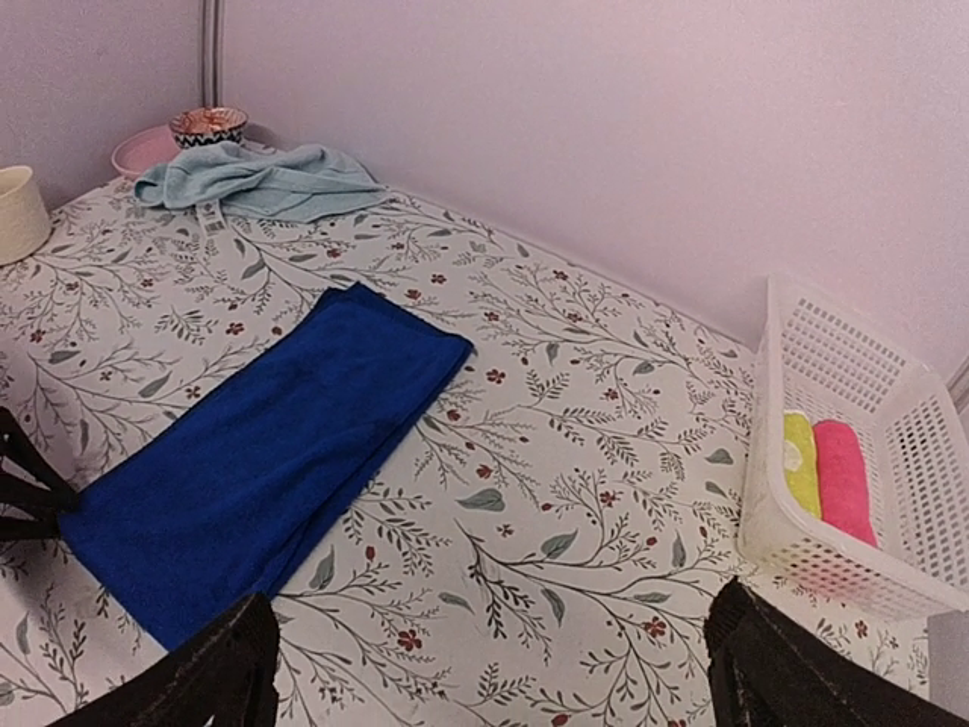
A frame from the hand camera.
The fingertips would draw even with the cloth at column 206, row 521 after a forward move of 5.9 inches.
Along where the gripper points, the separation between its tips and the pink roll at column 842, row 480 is 8.2 inches.
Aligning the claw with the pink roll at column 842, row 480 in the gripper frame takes 11.4 inches to the right and 5.9 inches down.
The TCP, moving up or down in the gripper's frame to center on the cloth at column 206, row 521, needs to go 4.9 inches down.
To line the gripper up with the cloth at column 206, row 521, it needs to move 7.0 inches to the left.
